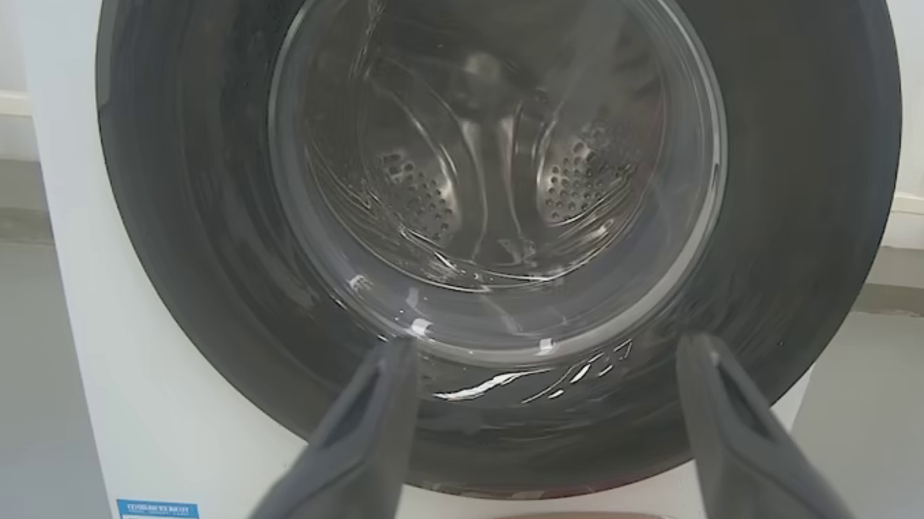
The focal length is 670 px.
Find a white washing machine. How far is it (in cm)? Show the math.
Pixel: (477, 26)
Opposite edges: (45, 180), (893, 180)
Apparent span = 893 - 45 = 848 px
Real span ≈ 57.0 cm
Depth = focal length × real span / apparent span = 670 × 57.0 / 848 = 45.0 cm
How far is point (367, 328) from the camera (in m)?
0.516
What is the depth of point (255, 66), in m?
0.432
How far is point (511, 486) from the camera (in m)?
0.535
